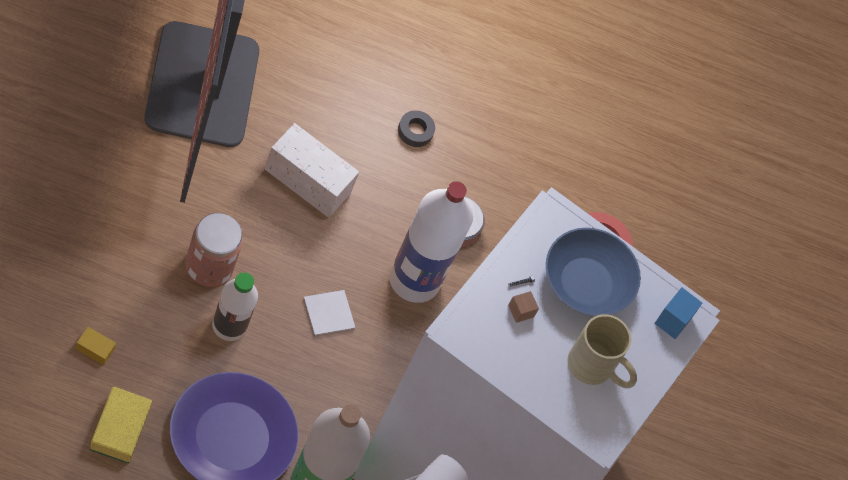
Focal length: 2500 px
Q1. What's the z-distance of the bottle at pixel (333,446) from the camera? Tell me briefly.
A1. The bottle at pixel (333,446) appears at a camera distance of 3.70 meters.

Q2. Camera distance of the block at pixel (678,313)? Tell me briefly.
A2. The block at pixel (678,313) has a depth from the camera of 3.53 meters.

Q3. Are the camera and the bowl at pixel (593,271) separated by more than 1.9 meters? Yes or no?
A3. Yes

